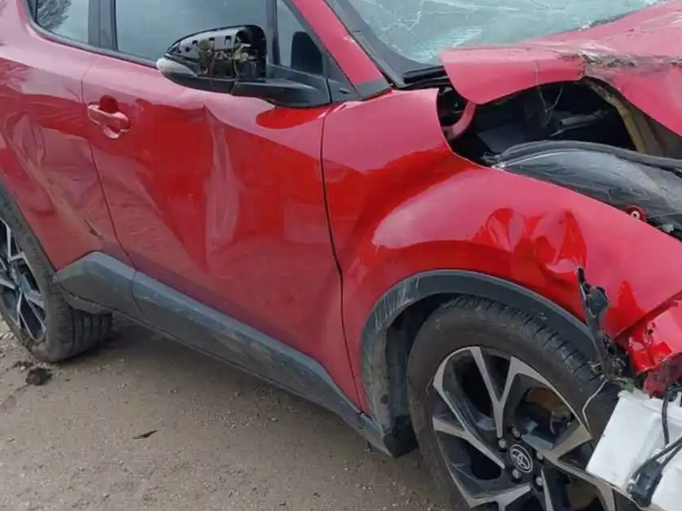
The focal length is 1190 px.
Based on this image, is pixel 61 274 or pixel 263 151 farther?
pixel 61 274

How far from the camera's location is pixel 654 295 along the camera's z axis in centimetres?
242

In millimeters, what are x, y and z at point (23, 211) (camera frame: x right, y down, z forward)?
(-1211, -172, 4826)

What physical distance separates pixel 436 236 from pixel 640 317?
61 cm

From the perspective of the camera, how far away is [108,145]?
4.01 m

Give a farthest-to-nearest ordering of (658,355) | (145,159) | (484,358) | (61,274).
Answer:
(61,274) → (145,159) → (484,358) → (658,355)

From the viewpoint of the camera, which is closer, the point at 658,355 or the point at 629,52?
the point at 658,355

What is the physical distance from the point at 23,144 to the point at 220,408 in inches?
47.7

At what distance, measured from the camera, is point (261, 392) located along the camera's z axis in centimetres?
460

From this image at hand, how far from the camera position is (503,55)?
2927mm

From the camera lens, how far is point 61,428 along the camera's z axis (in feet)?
15.7

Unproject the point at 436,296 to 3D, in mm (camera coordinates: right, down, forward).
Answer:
(241, 103, 2982)

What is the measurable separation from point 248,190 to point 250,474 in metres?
1.10

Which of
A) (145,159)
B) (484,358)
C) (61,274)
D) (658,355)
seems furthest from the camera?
(61,274)

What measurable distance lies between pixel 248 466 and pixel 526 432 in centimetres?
147

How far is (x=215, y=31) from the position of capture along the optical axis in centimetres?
332

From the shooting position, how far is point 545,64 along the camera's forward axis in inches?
113

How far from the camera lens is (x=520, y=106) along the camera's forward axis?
2999 mm

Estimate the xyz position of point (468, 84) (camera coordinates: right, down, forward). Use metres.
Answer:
(0.30, -0.41, 2.84)

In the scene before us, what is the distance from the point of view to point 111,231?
13.9 ft

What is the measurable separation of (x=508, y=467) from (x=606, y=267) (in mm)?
694

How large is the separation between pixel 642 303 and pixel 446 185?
654 millimetres
